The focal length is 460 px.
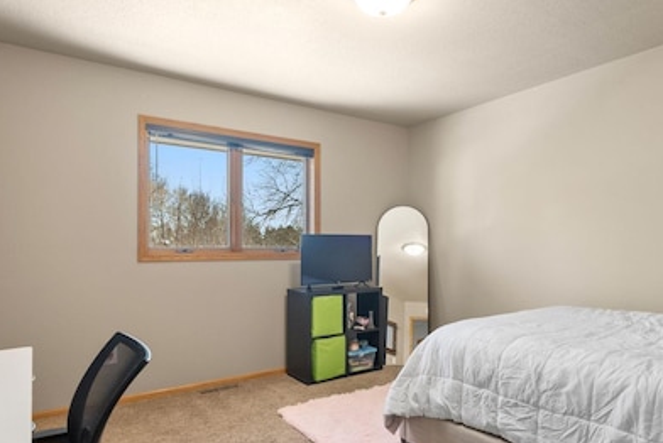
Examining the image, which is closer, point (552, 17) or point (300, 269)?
point (552, 17)

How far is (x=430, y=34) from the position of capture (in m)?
2.92

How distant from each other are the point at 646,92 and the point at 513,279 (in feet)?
5.72

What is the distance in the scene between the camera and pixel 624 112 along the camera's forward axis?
3048 mm

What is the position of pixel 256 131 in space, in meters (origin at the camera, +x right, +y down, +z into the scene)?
(-0.62, -0.78, 4.22)

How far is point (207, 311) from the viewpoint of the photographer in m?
3.92

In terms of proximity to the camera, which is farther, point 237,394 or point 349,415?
point 237,394

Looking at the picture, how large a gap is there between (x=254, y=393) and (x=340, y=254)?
1.39 metres

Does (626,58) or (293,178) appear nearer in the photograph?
(626,58)

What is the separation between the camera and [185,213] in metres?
4.01

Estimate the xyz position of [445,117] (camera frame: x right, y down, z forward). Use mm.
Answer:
(1193, -1052, 4647)

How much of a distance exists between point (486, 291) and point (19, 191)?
3632 mm

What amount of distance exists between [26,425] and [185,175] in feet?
9.84

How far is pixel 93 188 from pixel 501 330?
2.99 metres

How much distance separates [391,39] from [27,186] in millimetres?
2602

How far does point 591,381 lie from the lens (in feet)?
5.25

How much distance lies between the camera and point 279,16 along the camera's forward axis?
9.20ft

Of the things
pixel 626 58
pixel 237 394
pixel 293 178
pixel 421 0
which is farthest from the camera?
pixel 293 178

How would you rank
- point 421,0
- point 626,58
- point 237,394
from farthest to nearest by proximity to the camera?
point 237,394
point 626,58
point 421,0

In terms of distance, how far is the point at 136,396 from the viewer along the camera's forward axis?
359 centimetres

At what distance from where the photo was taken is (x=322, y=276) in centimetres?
415

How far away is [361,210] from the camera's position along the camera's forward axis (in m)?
4.72

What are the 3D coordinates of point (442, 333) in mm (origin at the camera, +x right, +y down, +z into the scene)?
(591, 594, 2316)
